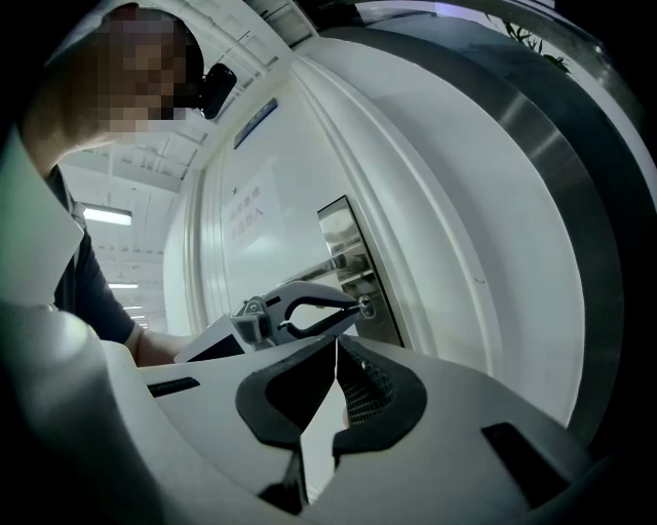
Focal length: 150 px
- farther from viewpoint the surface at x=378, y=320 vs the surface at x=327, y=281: the surface at x=327, y=281
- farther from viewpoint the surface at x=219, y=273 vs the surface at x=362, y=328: the surface at x=219, y=273
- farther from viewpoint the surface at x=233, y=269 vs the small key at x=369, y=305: the surface at x=233, y=269
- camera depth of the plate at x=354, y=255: 260 millimetres
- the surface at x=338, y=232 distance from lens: 280 millimetres
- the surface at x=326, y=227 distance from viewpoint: 293 millimetres
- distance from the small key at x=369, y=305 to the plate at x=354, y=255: 85 millimetres
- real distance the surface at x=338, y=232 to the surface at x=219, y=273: 495 millimetres
